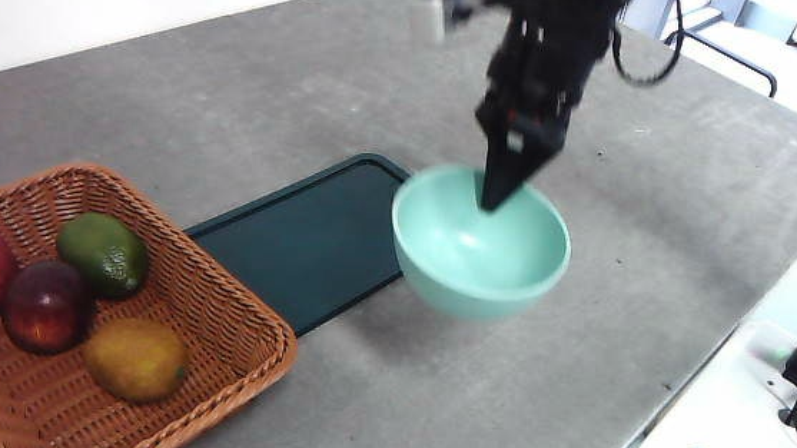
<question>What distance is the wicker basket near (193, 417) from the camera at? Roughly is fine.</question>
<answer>41 cm.</answer>
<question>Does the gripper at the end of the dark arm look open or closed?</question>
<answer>It looks closed on the rim of the bowl.</answer>
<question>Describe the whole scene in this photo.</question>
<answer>A wicker basket of fruit sits at the left of a grey table, next to a flat rectangular tray. A blurry dark robot arm reaches in from the top, with a mint-green bowl at its end. Some white objects are partly visible at the right edges.</answer>
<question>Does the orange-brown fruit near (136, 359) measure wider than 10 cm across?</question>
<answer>No.</answer>
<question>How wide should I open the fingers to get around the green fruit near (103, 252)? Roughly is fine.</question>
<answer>5 cm.</answer>
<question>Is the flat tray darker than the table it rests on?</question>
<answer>Yes, the tray is darker than the table.</answer>
